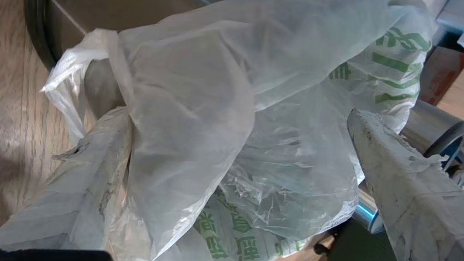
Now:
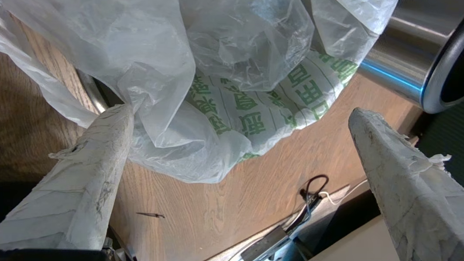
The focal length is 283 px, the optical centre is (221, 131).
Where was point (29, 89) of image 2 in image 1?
[4, 152]
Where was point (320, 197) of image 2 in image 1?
out of view
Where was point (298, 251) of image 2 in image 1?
out of view
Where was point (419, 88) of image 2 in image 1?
[372, 215]
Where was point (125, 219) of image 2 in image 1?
out of view
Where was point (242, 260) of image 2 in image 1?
out of view
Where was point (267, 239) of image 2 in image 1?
out of view
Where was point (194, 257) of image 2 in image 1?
out of view
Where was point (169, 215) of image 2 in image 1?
out of view
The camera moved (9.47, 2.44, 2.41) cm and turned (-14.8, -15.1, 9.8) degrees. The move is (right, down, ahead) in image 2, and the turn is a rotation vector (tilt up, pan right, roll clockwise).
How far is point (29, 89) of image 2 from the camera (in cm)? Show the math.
Same point in image 1: (4, 152)
Lens distortion: small
With the camera's turn undone = (4, 152) rotated by (14.8, 15.1, -9.8) degrees = (104, 106)
Parallax in x = 104 - 29 = 75 px
Pixels from centre = 104 - 221 = -117 px
Depth = (focal length * move right - pixels from centre * move ahead) / parallax = (283 * 9.47 - (-117) * 2.41) / 75 = (2680.01 - (-281.97)) / 75 = 2961.98 / 75 = 39.5 cm
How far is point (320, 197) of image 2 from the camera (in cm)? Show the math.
Same point in image 1: out of view, so can't triangulate
Depth by eye ~ 122.9 cm
